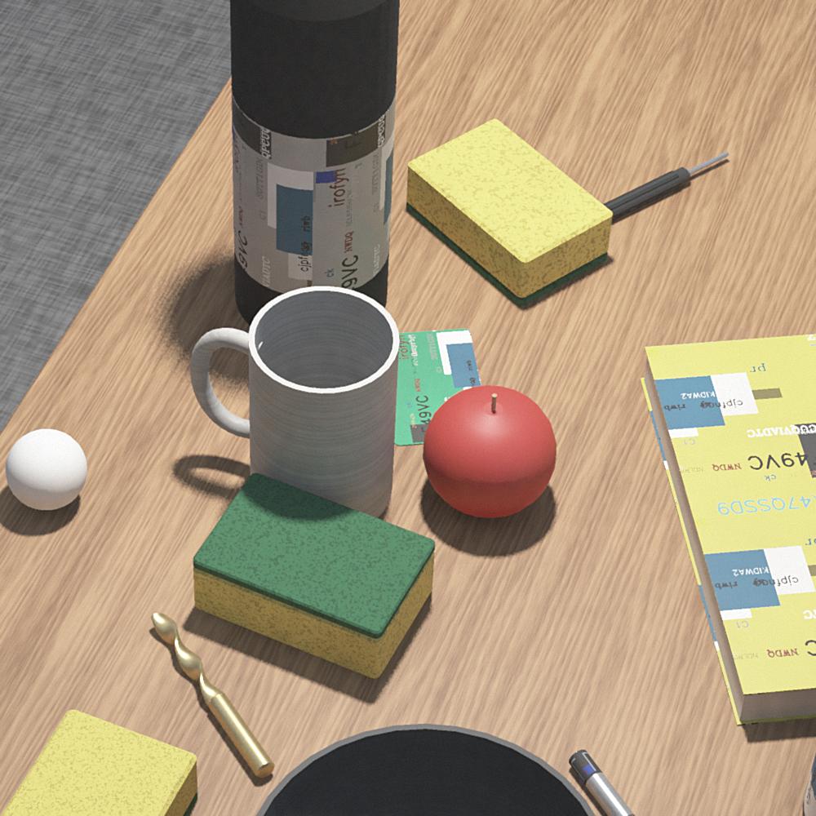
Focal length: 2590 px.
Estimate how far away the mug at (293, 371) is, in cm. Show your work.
Physical size: about 10.0 cm
Opposite edges: (288, 484), (297, 290)
Apparent size = sqrt((297 - 288)^2 + (484 - 290)^2) = 194 px
Distance = focal length * physical size / apparent size = 2590 * 10.0 / 194 = 133.5 cm
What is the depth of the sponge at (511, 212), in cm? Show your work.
Physical size: about 11.4 cm
Opposite edges: (436, 148), (581, 273)
Apparent size = sqrt((581 - 436)^2 + (273 - 148)^2) = 191 px
Distance = focal length * physical size / apparent size = 2590 * 11.4 / 191 = 154.6 cm
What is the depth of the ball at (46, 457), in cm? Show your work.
Physical size: about 4.2 cm
Opposite edges: (46, 429), (46, 509)
Apparent size = 509 - 429 = 80 px
Distance = focal length * physical size / apparent size = 2590 * 4.2 / 80 = 136.0 cm
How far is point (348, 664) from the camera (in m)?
1.304
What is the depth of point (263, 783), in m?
1.259
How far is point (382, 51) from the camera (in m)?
1.333
